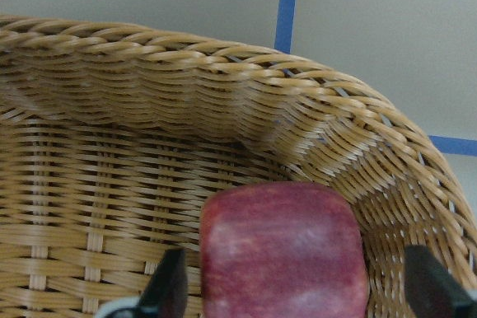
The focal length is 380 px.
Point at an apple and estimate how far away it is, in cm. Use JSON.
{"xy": [281, 244], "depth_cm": 16.4}
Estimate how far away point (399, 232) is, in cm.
19.5
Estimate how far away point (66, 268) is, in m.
0.209
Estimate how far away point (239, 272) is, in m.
0.161
